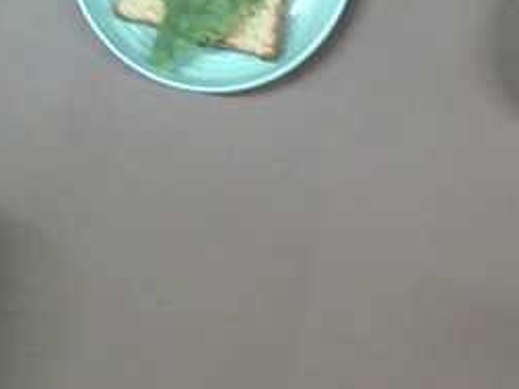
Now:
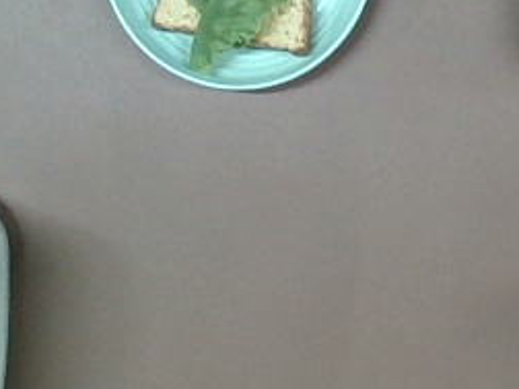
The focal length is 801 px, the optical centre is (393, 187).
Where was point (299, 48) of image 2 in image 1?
[267, 53]
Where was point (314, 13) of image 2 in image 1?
[286, 18]
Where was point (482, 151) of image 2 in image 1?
[450, 178]
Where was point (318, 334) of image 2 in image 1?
[261, 353]
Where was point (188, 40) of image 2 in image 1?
[152, 33]
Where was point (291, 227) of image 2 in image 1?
[243, 239]
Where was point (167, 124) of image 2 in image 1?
[123, 119]
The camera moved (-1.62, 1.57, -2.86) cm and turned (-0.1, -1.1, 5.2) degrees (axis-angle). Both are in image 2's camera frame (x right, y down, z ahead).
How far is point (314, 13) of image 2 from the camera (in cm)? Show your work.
Same point in image 1: (286, 18)
Lens distortion: small
With the camera's turn undone = (286, 18) rotated by (0.1, 1.1, -5.2) degrees = (287, 27)
Parallax in x = 287 - 314 = -27 px
Pixels from centre = 287 - 393 = -106 px
Depth = (focal length * move right - pixels from centre * move ahead) / parallax = (801 * (-1.62) - (-106) * (-2.86)) / (-27) = (-1297.62 - 303.16) / (-27) = -1600.78 / (-27) = 59.3 cm
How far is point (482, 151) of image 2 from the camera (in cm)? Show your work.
Same point in image 1: (450, 178)
Lens distortion: small
With the camera's turn undone = (450, 178) rotated by (0.1, 1.1, -5.2) degrees = (464, 171)
Parallax in y = 171 - 151 = 20 px
Pixels from centre = 171 - 187 = -16 px
Depth = (focal length * move down - pixels from centre * move ahead) / parallax = (801 * 1.57 - (-16) * (-2.86)) / 20 = (1257.57 - 45.76) / 20 = 1211.81 / 20 = 60.6 cm
